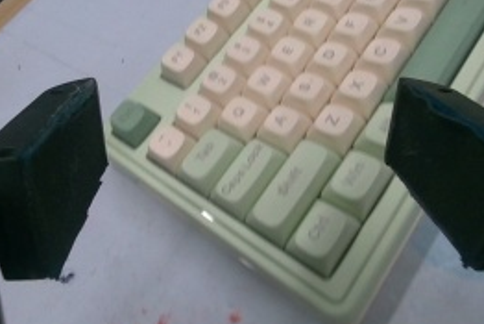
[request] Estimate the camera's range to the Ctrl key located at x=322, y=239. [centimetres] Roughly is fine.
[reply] It's 13cm away.
